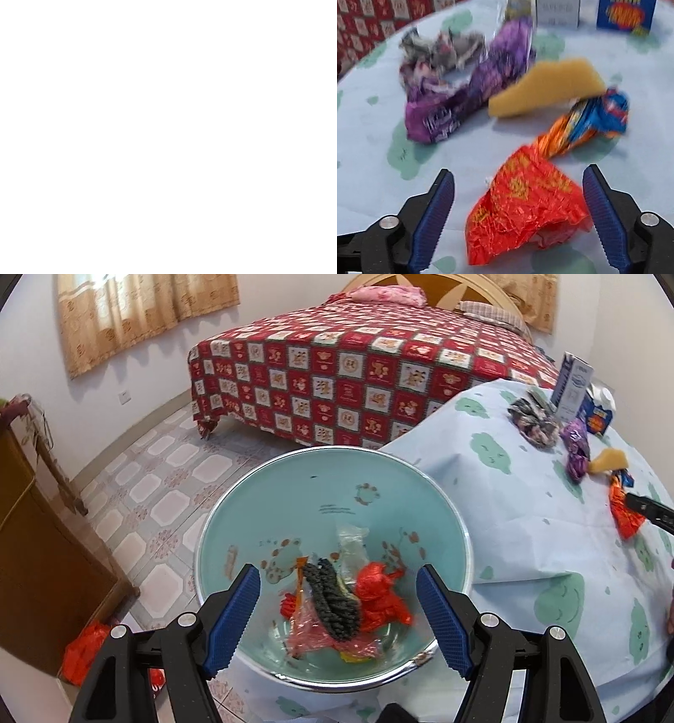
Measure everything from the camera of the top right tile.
1. distance camera the grey crumpled wrapper at (440, 50)
Give it in m. Use a full sentence.
Seen from the camera, the grey crumpled wrapper at (440, 50) lies at a depth of 0.240 m.
2. How much distance separates the camera from the crumpled red foil wrapper at (525, 209) in m? Use a full sentence.
Along the camera's viewing axis, the crumpled red foil wrapper at (525, 209) is 0.128 m out.
3. Is the purple wrapper at (470, 92) nearer than 0.16 m to the camera or not?
no
4. Which sits in front relative to the camera, point (638, 238) or the yellow sponge wedge at (545, 92)? Use a full sentence.
Out of point (638, 238) and the yellow sponge wedge at (545, 92), closest to the camera is point (638, 238).
